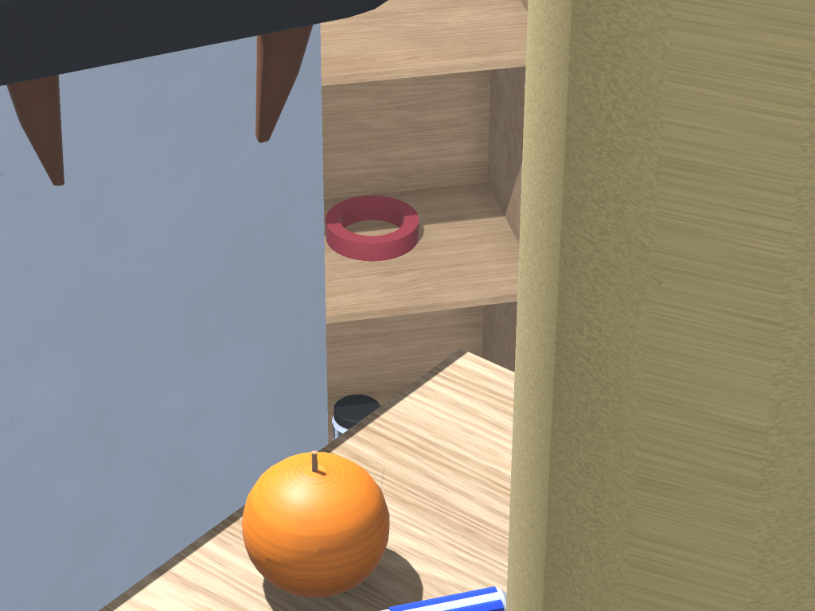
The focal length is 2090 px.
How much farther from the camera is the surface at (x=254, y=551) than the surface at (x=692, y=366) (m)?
0.631 m.
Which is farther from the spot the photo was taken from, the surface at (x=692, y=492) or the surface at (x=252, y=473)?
The surface at (x=252, y=473).
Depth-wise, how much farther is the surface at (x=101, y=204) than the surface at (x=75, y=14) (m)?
0.406 m.
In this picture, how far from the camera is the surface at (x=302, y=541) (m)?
0.906 m.
